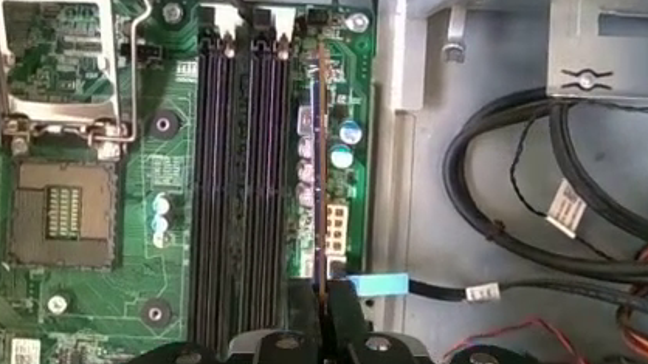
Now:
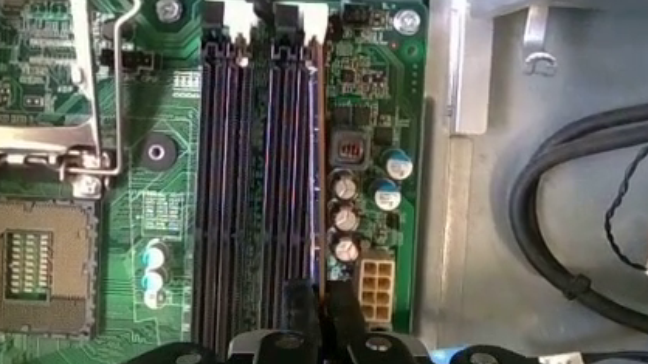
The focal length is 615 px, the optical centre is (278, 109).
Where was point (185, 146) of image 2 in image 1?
[185, 119]
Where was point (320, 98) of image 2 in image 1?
[290, 81]
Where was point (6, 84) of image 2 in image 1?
[46, 71]
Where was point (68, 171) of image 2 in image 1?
[95, 138]
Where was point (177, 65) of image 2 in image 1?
[179, 56]
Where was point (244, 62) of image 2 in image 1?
[230, 54]
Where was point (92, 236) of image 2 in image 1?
[112, 190]
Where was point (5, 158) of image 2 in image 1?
[46, 128]
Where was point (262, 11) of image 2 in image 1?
[245, 14]
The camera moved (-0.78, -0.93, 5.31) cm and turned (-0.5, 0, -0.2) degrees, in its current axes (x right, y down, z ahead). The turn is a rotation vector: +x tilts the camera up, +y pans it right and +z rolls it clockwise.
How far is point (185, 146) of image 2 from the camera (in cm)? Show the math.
Match in image 1: (185, 119)
Lens distortion: small
Without the rotation = (185, 119) rotated by (0.5, 0, 0.2) degrees = (185, 113)
Disparity in y = 113 − 146 = -33 px
Pixels from centre = 113 − 109 = 4 px
Depth = (focal length × move down − pixels from centre × move ahead) ÷ disparity = (615 × (-0.93) − 4 × 5.31) ÷ (-33) = (-571.95 − 21.24) ÷ (-33) = -593.19 ÷ (-33) = 18.0 cm
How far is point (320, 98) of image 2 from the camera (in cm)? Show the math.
Match in image 1: (290, 81)
Lens distortion: small
Without the rotation = (290, 81) rotated by (0.5, 0, 0.2) degrees = (290, 76)
Disparity in x = 290 − 320 = -30 px
Pixels from centre = 290 − 278 = 12 px
Depth = (focal length × move right − pixels from centre × move ahead) ÷ disparity = (615 × (-0.78) − 12 × 5.31) ÷ (-30) = (-479.7 − 63.72) ÷ (-30) = -543.42 ÷ (-30) = 18.1 cm
